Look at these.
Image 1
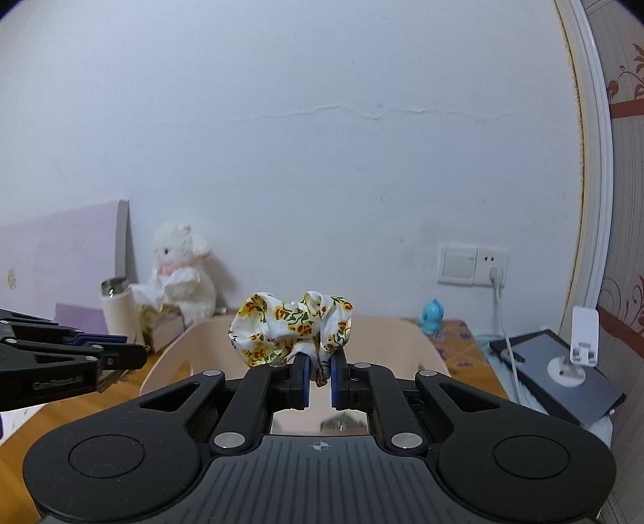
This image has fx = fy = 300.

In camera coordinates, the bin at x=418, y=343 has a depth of 13 inches.
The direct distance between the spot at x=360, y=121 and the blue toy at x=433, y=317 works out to 17 inches.
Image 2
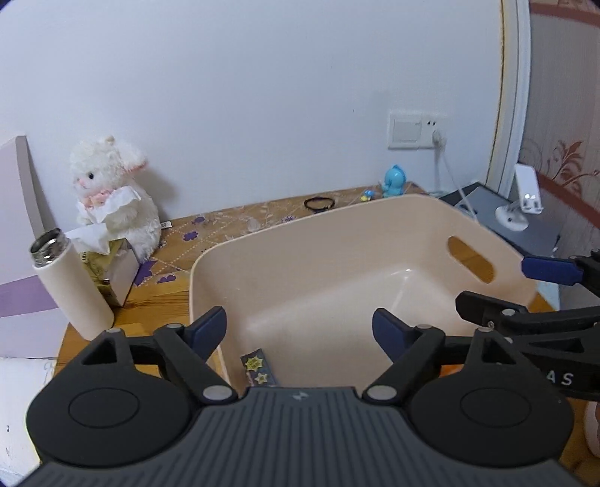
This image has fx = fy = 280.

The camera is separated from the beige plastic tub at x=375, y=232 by 13 inches.
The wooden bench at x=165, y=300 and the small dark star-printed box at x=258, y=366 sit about 7 inches from each other.
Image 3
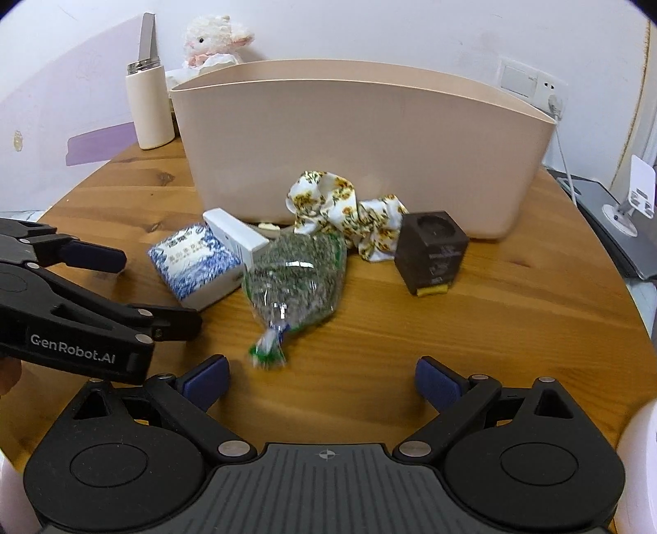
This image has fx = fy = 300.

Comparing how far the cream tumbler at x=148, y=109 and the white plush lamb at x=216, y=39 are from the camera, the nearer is the cream tumbler.
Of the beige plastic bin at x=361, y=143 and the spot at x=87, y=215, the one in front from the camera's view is the beige plastic bin at x=361, y=143.
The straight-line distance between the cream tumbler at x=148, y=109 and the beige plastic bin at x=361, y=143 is 15 inches.
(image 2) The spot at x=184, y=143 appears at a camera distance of 18 inches.
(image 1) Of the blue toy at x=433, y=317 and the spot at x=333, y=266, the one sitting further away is the spot at x=333, y=266.
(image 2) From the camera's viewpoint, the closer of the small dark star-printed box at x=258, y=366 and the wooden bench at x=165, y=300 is the small dark star-printed box.
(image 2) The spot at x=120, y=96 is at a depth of 15 inches.
